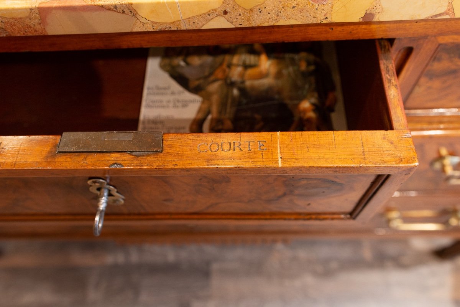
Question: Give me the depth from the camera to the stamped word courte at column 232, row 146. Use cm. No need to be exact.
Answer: 35

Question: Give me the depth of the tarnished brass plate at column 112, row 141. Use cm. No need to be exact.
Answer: 36

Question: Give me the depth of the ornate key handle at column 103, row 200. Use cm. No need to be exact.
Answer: 39

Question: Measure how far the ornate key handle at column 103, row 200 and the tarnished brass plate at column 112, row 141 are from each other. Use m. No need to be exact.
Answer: 0.06

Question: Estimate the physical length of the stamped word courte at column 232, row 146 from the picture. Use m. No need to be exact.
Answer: 0.05

